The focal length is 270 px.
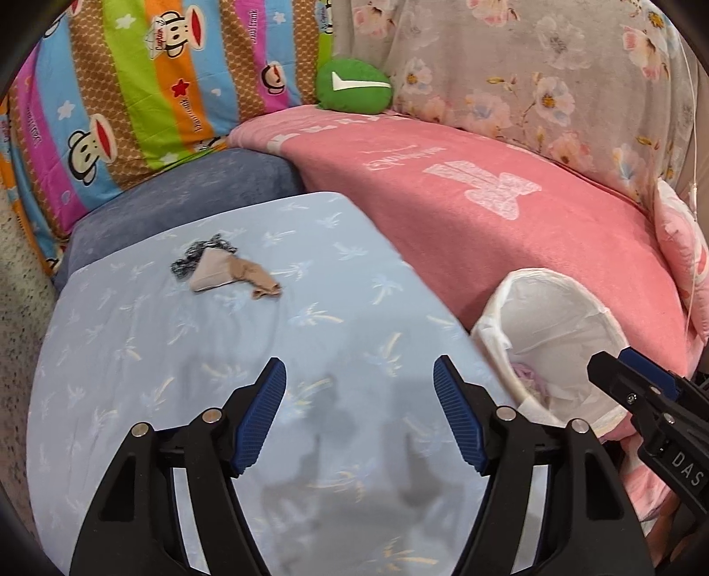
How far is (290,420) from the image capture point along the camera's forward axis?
215mm

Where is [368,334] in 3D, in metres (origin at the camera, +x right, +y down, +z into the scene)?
(0.008, 0.048, 0.287)

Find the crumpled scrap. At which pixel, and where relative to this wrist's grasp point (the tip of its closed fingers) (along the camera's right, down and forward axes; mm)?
(226, 273), offset (-176, -56, 197)

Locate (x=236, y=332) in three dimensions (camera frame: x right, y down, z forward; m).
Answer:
(-0.140, 0.048, 0.281)

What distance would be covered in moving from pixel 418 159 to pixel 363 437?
580 millimetres

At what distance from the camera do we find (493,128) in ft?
2.723

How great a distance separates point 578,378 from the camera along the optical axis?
1.076 ft

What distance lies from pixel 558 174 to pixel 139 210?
4.020ft

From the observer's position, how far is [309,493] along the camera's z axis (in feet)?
0.556

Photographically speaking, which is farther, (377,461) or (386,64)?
(386,64)

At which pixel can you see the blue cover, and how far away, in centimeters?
(133,355), 24.3 centimeters

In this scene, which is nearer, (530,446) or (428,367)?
(530,446)

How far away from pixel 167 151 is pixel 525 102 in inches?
50.19

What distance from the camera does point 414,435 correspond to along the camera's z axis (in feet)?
0.688

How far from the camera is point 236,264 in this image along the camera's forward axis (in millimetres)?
333

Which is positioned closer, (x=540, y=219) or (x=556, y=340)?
(x=556, y=340)

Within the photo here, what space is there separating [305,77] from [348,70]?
7.88 inches

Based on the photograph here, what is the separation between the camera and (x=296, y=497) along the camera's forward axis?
0.167 meters

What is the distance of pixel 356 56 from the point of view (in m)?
0.948
